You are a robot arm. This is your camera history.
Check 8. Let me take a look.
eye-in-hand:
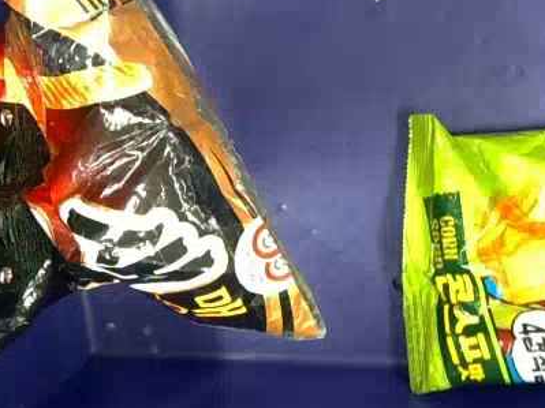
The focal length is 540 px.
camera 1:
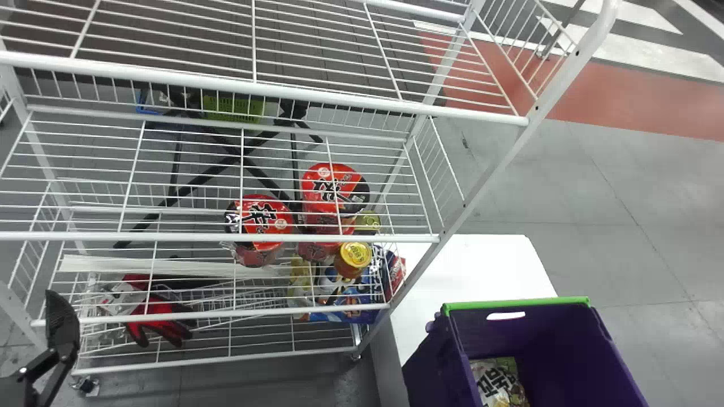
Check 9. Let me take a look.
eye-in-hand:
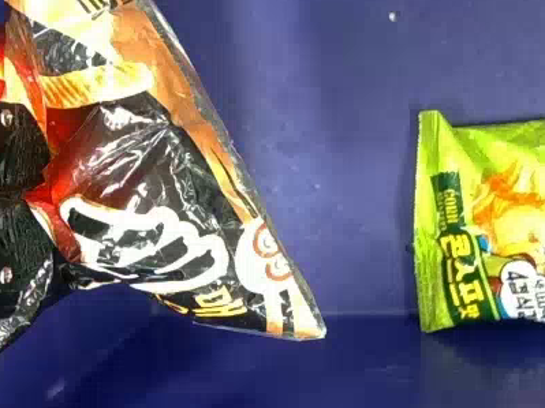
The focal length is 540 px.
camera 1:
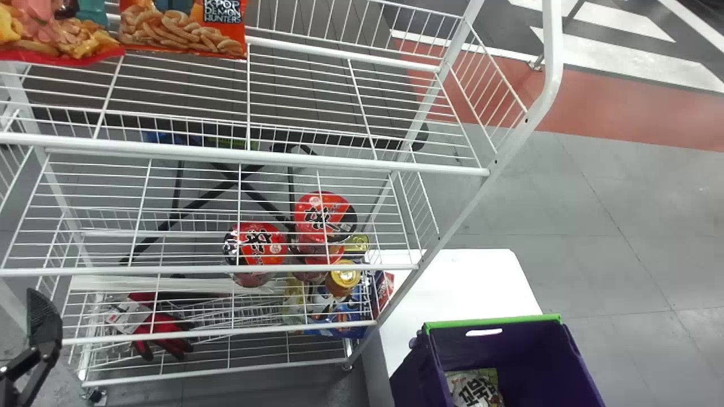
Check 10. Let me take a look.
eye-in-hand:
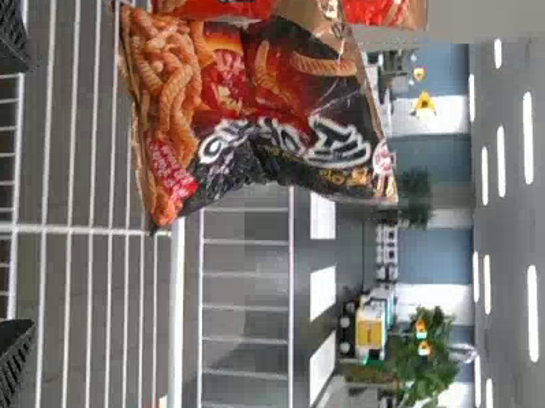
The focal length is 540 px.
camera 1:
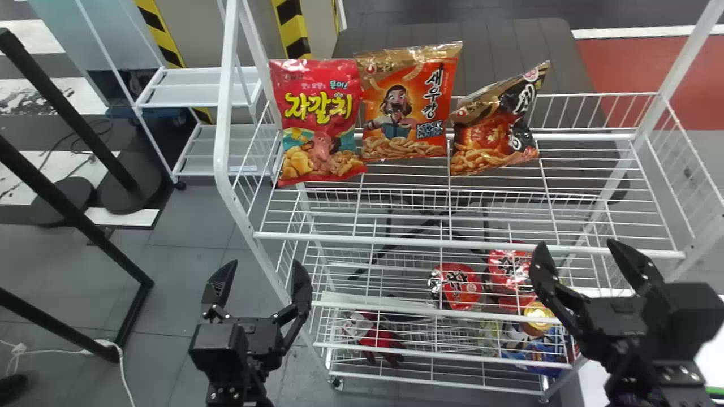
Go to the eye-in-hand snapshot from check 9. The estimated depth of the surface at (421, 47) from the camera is 25.2 cm.
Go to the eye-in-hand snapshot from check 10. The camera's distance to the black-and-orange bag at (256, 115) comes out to 35.8 cm.
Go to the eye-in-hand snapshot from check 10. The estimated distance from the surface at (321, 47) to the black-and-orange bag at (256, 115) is 6.1 cm.
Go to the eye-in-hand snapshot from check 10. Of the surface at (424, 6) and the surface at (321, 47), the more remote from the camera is the surface at (424, 6).
